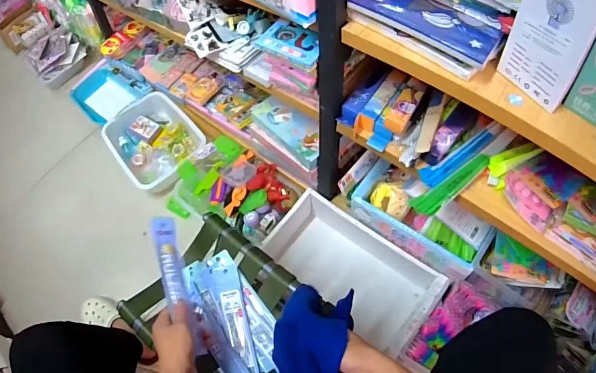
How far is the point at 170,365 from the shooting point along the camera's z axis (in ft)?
1.475

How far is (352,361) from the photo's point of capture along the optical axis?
436 millimetres

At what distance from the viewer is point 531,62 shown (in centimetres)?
43.7

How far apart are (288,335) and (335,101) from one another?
0.394m

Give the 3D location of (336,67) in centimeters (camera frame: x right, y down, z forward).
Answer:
(6.1, -18.1, 61.0)

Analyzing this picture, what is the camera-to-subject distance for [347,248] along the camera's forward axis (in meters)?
1.005

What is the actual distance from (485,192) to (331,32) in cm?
36.0

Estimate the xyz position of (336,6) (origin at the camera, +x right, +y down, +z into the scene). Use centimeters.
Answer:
(5.3, -23.6, 51.0)

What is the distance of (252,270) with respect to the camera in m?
0.658

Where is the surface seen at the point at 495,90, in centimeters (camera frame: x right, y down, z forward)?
(25.7, -11.8, 47.7)

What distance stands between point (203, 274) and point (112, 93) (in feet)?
3.072

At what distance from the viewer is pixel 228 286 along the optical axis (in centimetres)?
64.3

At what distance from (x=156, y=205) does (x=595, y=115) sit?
1026mm

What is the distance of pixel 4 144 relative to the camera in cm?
123.3

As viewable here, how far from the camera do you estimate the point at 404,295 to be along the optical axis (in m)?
0.944

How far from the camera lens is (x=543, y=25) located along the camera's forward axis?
15.34 inches
